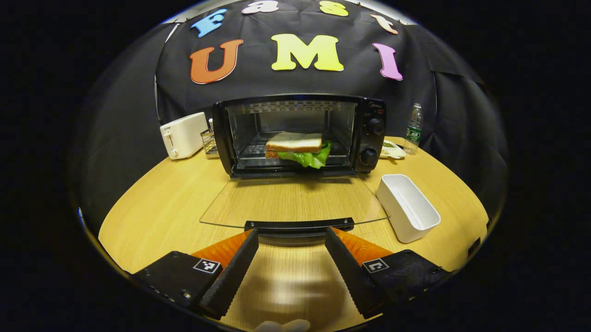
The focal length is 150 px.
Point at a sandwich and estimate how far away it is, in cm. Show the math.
Location: (296, 146)
Edges: (266, 143), (328, 152)
Apparent size = √((328 - 266)² + (152 - 143)²) = 63 px
True size ≈ 12.2 cm
Depth = focal length × true size / apparent size = 150 × 12.2 / 63 = 29.0 cm
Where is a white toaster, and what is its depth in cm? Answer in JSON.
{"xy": [181, 132], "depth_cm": 37.2}
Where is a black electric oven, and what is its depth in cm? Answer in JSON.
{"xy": [345, 116], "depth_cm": 28.3}
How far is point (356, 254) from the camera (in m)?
0.087
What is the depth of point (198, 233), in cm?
19.2
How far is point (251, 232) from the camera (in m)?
0.133
